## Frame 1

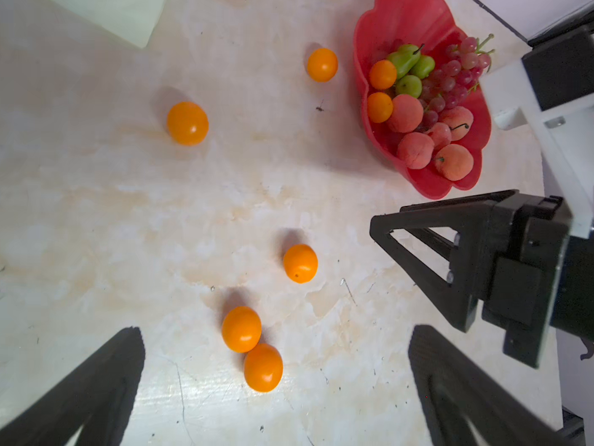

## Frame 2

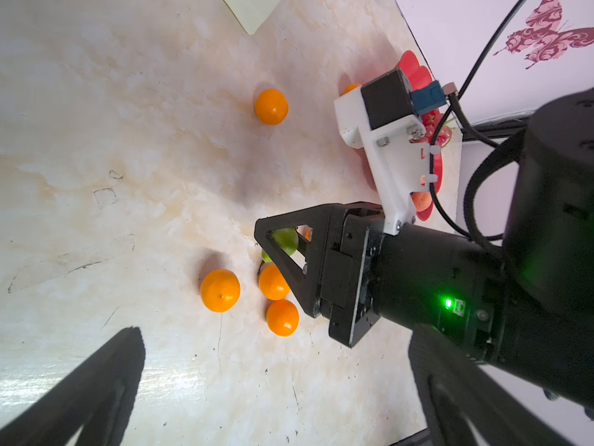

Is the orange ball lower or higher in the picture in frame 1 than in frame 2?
Lower
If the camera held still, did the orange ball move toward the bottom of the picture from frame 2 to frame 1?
Yes
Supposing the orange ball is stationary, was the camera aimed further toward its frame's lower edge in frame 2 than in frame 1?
Yes
